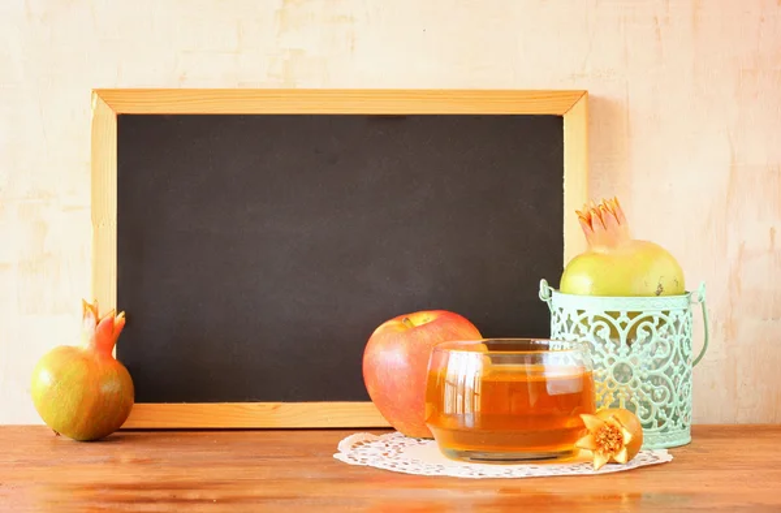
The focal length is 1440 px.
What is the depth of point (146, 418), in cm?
90.6
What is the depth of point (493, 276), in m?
0.92
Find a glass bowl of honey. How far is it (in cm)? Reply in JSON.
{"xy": [509, 399], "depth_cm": 76.8}
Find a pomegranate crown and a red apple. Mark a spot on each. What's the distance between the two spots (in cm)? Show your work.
Pomegranate crown: pixel (604, 223), depth ~ 84.5 cm
Red apple: pixel (408, 365), depth ~ 84.8 cm
Difference across the image ~ 14.2 cm
Depth difference = 84.8 - 84.5 = 0.3 cm
Straight-line distance = sqrt(difference across the image**2 + depth difference**2) = sqrt(14.2**2 + 0.3**2) = 14.2 cm
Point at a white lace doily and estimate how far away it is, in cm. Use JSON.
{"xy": [440, 465], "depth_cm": 78.2}
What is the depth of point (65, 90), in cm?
92.6
